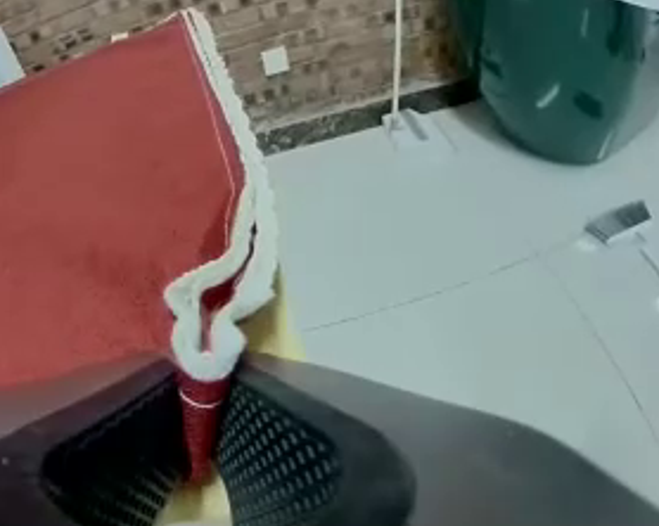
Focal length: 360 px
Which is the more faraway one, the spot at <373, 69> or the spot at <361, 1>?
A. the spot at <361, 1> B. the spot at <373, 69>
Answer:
B.
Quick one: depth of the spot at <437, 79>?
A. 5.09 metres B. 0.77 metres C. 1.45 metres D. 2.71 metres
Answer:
C.
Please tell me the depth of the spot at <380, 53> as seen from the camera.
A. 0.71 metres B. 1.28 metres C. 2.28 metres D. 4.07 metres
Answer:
B.
